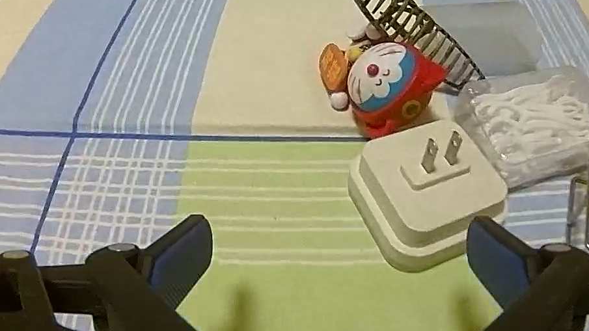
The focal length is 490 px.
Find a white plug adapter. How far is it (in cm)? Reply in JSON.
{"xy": [420, 183], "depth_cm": 20.4}
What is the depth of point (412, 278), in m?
0.202
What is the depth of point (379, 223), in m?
0.205
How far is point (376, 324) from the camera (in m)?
0.186
